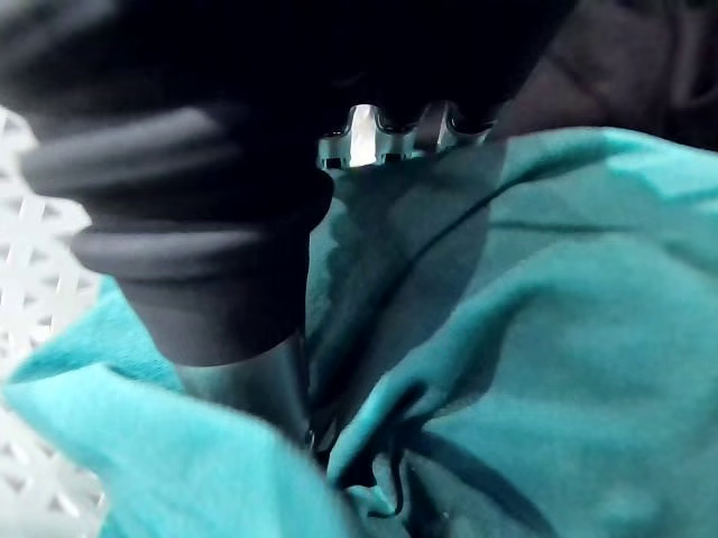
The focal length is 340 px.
> For this image, determine the depth of the surface at (102, 454). Use cm.
The depth is 7.8 cm.
> What is the depth value of the surface at (88, 516) (cm)?
10.5 cm or so.
> Checking: how far is the surface at (705, 382) from my camera right now (cm)?
I'd estimate 9.9 cm.
> Estimate, in the real 3D scene, the distance from the surface at (213, 348) to the surface at (705, 382). Use cm.
About 13.7 cm, straight-line.
> Of the surface at (94, 276) and the surface at (213, 348), which is a longer way from the camera?
The surface at (94, 276), by depth.
